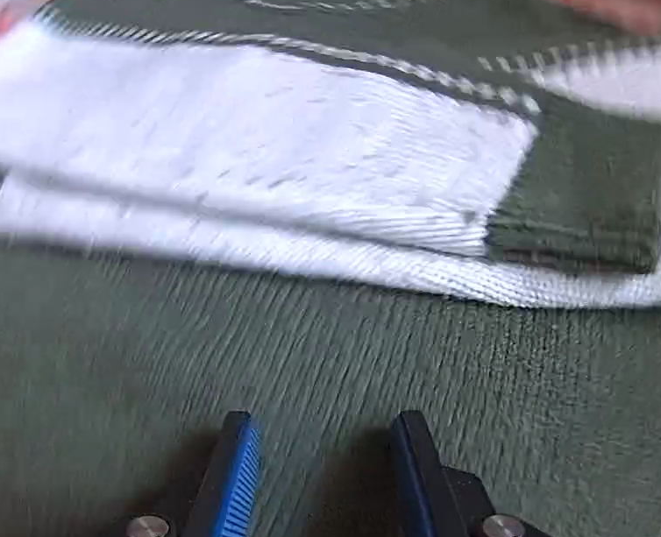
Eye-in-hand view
The distance between the lens and the spot at (54, 15) is 297mm.
The depth of the spot at (605, 310) is 137mm.
The spot at (570, 75) appears at a camera distance of 182mm.
The estimated depth of the spot at (586, 357) from the camera is 127mm.
The image puts the spot at (68, 186) at a depth of 175mm.
